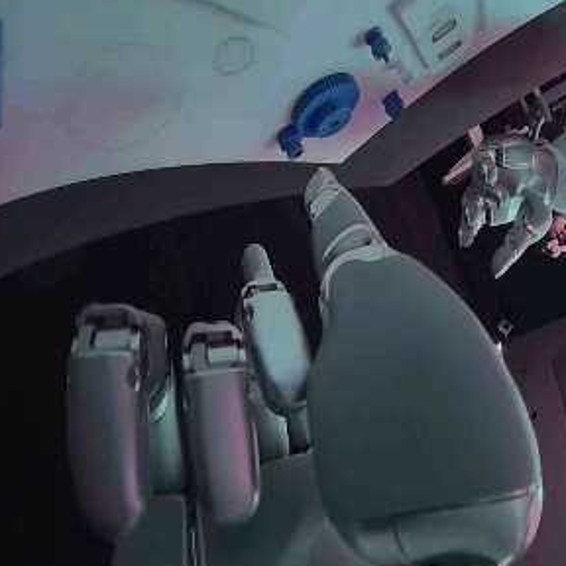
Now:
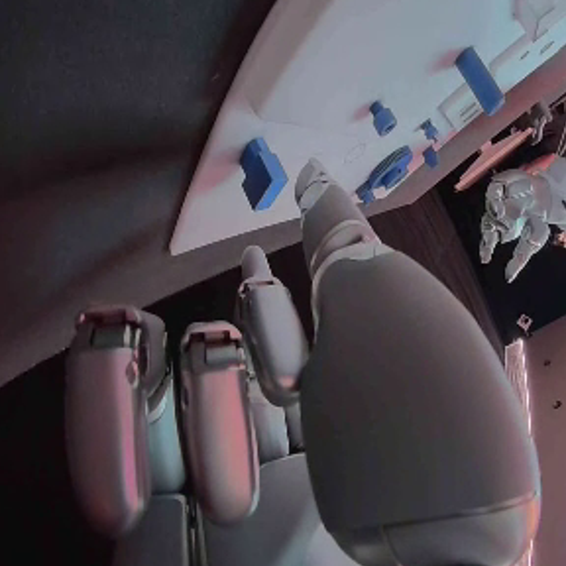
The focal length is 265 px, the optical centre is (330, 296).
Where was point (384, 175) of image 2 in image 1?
[313, 111]
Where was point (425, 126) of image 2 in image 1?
[372, 41]
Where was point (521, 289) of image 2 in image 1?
[501, 293]
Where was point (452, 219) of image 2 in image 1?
[438, 213]
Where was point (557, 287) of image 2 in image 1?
[540, 296]
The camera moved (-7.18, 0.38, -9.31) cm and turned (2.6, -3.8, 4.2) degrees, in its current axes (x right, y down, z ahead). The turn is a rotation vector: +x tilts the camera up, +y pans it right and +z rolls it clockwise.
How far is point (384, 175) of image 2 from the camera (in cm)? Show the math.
Same point in image 1: (313, 111)
Lens distortion: too large to triangulate
Depth by eye ≈ 29.2 cm
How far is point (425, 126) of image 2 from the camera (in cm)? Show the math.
Same point in image 1: (372, 41)
Lens distortion: too large to triangulate
Depth by eye ≈ 24.8 cm
